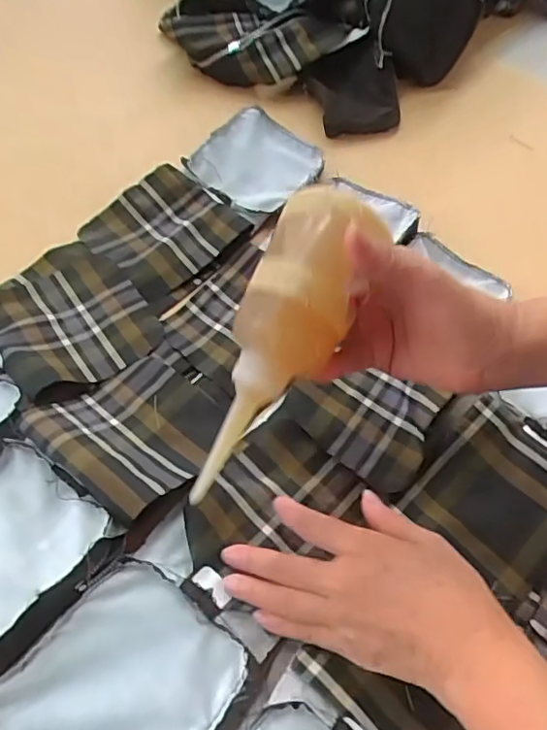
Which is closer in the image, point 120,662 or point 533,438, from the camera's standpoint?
point 120,662

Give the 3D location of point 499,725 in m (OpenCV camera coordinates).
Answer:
(0.108, 0.171, 0.270)

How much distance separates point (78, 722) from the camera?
0.338 meters

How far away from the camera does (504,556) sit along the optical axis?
0.424m

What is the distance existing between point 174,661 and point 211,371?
0.217 metres

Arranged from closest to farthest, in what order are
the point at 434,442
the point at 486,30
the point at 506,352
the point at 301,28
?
1. the point at 506,352
2. the point at 434,442
3. the point at 301,28
4. the point at 486,30

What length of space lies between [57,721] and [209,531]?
0.140 m

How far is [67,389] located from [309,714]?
0.916 ft

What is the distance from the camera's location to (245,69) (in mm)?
679

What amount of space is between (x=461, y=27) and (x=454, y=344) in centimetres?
57.5

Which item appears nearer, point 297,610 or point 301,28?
point 297,610

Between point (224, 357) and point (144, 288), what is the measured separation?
0.328 ft

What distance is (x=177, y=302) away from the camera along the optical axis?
0.516m

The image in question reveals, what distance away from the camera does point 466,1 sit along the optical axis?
693 mm

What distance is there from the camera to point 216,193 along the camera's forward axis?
57.4cm

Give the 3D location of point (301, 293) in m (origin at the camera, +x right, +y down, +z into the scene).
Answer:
(0.014, -0.037, 0.292)

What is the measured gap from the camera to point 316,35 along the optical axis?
2.218ft

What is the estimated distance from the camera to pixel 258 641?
371mm

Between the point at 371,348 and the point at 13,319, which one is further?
the point at 13,319

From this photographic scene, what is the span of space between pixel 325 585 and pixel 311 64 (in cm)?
58.2

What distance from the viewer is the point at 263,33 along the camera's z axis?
2.118 feet

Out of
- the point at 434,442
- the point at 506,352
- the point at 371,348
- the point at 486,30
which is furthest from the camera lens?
the point at 486,30

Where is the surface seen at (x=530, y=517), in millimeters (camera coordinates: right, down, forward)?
(197, 117, 434)
